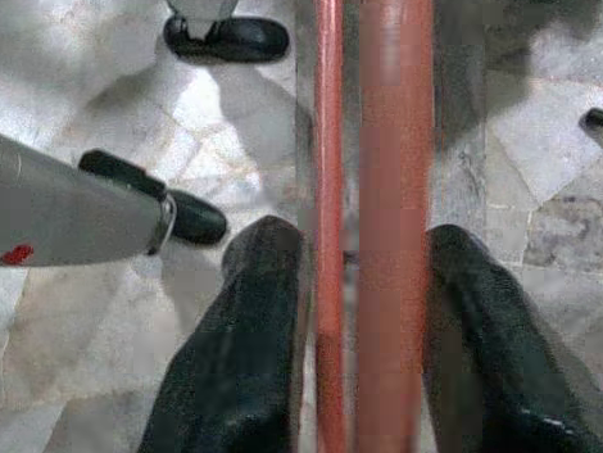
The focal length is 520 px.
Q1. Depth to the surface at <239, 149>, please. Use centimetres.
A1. The depth is 80.0 centimetres.

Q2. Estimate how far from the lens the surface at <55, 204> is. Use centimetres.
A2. Around 33.6 centimetres.

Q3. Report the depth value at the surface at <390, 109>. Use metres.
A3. About 0.077 metres.

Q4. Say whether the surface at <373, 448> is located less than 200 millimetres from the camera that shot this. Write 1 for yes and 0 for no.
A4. 1

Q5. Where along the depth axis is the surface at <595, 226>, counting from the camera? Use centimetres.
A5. 80.9 centimetres from the camera.

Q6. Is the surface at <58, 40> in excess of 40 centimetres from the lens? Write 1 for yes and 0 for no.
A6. 1

